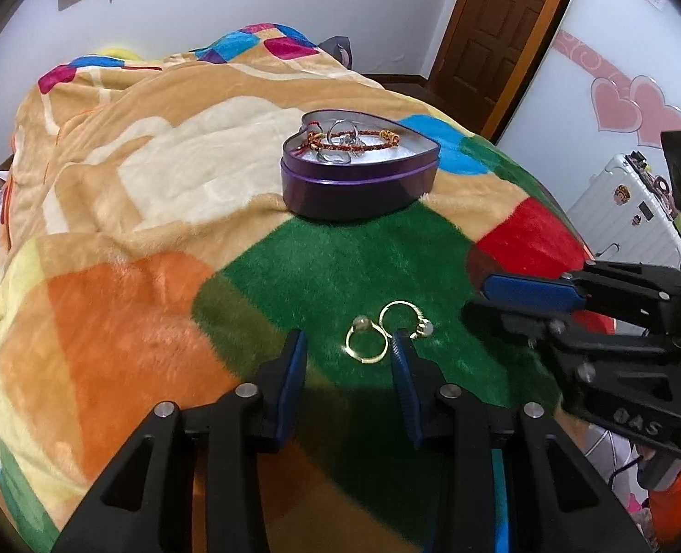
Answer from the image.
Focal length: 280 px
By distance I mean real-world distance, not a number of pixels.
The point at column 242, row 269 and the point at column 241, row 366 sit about 5.3 centimeters from each other.
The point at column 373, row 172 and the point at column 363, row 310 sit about 7.1 centimeters from each other.
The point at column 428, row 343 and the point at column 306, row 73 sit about 34.5 centimeters from each other.
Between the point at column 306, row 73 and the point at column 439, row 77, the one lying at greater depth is the point at column 439, row 77.
